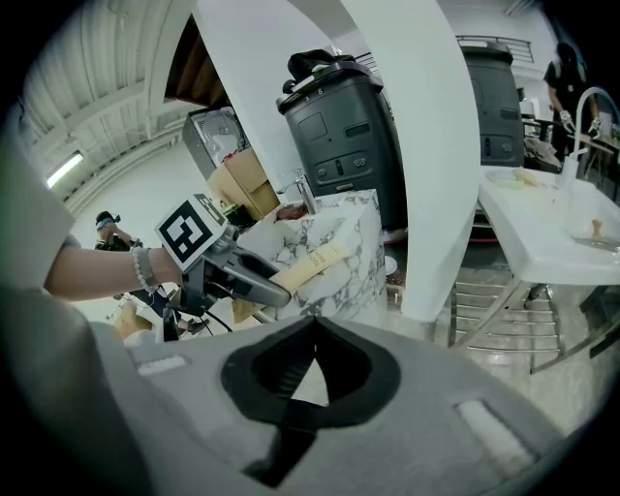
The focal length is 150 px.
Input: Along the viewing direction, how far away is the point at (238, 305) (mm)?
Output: ~219 mm
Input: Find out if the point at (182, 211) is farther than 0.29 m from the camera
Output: no
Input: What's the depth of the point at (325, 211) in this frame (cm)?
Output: ~53.8 cm
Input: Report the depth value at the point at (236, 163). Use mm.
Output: ~812 mm
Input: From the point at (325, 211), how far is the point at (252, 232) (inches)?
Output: ~12.0 in
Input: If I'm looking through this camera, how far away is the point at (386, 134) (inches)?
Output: ~22.7 in
